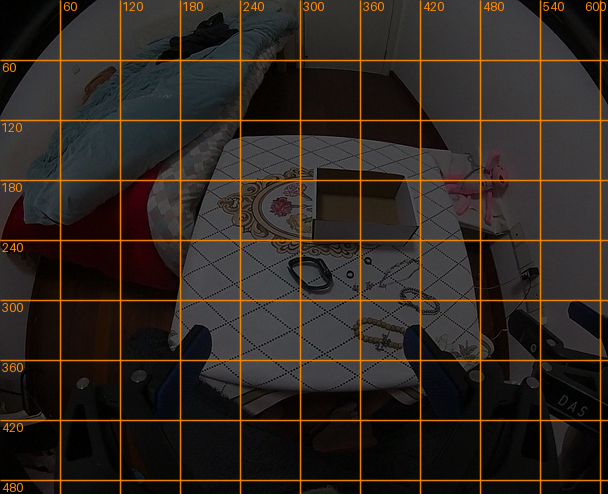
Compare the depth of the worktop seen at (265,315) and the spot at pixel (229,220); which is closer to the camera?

The worktop seen at (265,315)

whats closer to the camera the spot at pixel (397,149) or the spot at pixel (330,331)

The spot at pixel (330,331)

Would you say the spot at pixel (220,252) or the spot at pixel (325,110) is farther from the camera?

The spot at pixel (325,110)

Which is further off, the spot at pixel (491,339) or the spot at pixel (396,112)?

The spot at pixel (396,112)

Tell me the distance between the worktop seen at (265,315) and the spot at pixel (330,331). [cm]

10.6 centimetres

